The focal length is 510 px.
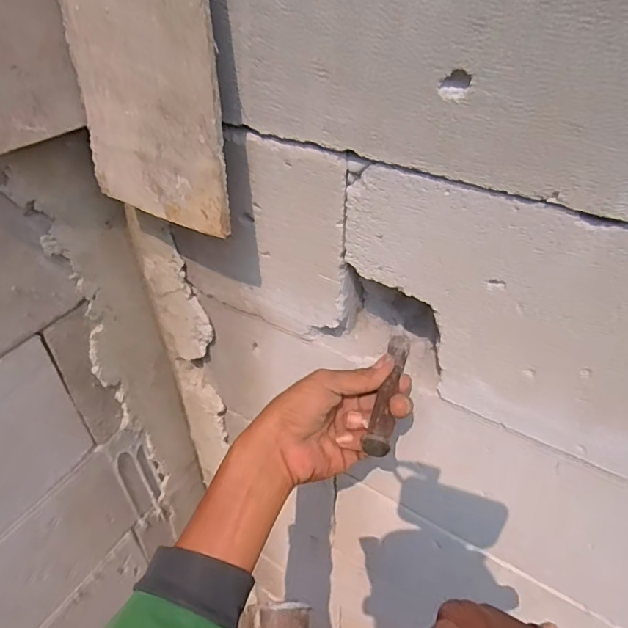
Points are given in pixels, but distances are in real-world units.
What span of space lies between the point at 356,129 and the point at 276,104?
0.067 meters

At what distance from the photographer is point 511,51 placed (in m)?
0.264

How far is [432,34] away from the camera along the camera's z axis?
0.922ft

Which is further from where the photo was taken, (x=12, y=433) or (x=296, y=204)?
(x=12, y=433)

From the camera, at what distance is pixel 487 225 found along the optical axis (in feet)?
1.089

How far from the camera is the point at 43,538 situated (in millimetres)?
615

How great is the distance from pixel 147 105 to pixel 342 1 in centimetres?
17.0

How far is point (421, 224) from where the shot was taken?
360 mm

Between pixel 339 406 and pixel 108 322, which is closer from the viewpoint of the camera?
pixel 339 406

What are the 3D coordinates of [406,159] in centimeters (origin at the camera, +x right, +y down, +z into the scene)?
(6.1, -10.2, 33.3)

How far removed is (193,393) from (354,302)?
0.324m

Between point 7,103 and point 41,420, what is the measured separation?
32.6cm

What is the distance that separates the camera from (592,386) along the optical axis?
35.6 cm

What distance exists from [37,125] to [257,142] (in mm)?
184

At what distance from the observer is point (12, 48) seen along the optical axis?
0.385 m

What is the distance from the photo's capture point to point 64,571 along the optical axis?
0.669m

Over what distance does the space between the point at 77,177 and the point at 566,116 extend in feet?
1.366

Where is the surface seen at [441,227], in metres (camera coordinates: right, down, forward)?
(0.089, -0.060, 0.351)

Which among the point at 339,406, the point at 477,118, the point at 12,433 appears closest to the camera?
the point at 477,118

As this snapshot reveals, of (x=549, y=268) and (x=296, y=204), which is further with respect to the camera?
(x=296, y=204)

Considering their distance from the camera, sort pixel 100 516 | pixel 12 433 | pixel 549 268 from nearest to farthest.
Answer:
pixel 549 268, pixel 12 433, pixel 100 516

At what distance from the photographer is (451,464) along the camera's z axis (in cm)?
49.5

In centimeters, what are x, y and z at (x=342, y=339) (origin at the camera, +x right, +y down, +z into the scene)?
(2.8, 2.5, 49.6)
